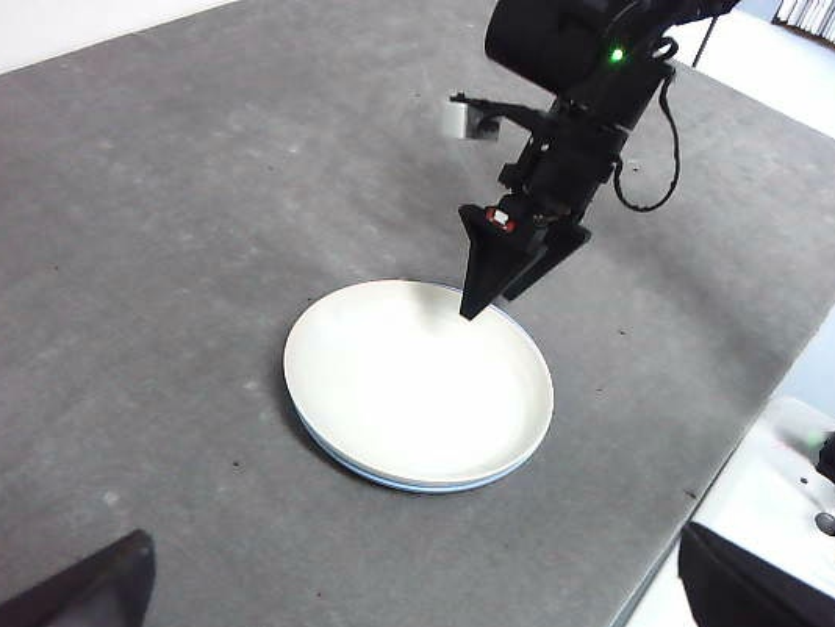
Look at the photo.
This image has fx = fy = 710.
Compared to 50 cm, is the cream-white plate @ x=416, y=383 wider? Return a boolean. False
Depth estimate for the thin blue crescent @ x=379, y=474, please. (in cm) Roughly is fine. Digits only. 49
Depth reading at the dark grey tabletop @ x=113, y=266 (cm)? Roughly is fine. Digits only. 59
